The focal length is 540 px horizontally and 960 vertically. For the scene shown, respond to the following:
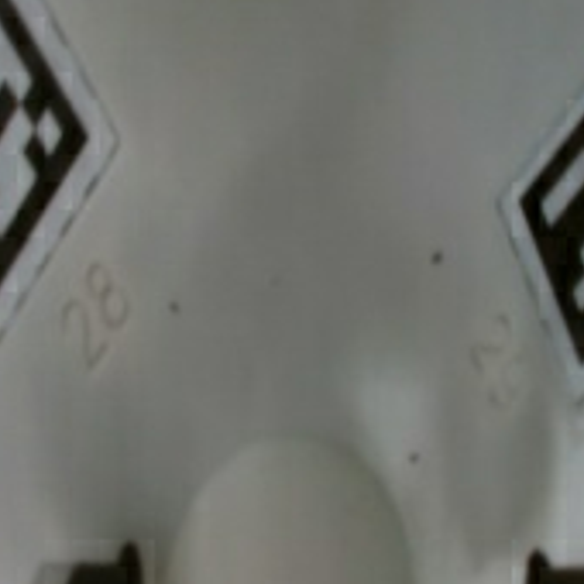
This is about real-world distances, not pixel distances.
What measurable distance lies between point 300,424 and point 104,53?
0.138ft

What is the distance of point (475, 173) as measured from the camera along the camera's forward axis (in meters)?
0.082

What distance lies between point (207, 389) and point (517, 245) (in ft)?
0.164

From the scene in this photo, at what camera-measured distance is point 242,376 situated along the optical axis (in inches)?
3.37

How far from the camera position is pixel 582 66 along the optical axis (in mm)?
80

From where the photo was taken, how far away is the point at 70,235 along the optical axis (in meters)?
0.080

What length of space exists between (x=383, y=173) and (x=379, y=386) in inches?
0.78

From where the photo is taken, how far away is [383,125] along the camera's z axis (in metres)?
0.080

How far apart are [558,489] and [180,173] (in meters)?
0.070

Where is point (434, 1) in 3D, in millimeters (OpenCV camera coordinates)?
(20, -23, 77)

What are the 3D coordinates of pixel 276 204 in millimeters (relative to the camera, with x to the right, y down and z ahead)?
(-2, -7, 81)

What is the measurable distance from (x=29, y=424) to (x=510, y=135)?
0.078 meters

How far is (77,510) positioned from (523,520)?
76 millimetres

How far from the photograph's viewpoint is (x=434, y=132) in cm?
8.0

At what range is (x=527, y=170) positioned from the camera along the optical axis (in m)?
0.083

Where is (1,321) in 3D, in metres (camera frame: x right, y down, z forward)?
(-0.043, 0.002, 0.081)

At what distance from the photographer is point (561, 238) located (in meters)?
0.085

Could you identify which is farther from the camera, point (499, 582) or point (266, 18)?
point (499, 582)

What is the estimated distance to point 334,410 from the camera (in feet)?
0.287
